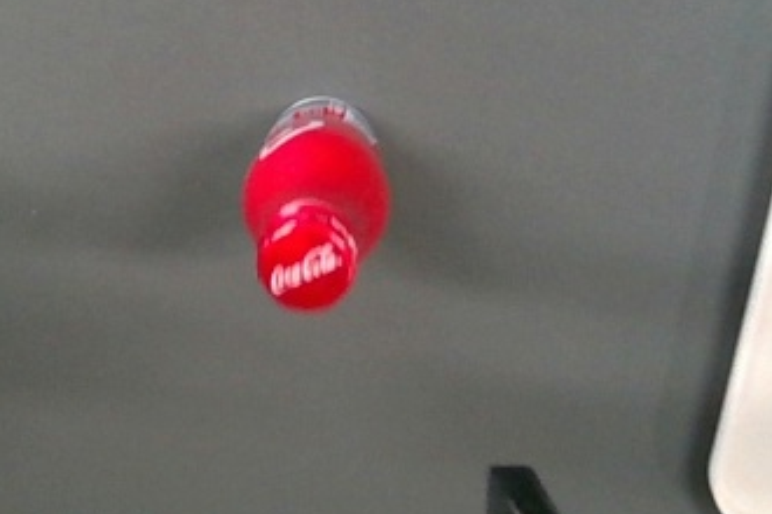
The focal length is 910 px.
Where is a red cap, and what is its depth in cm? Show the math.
Pixel: (307, 248)
Edge pixels: (271, 221), (342, 292)
Size in the image = √((342 − 271)² + (292 − 221)²) = 100 px
Physical size ≈ 2.8 cm
Distance = focal length × physical size ÷ size in the image = 910 × 2.8 ÷ 100 = 25.5 cm
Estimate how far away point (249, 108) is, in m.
0.425
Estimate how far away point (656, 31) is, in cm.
40.8
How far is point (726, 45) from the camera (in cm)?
40.7
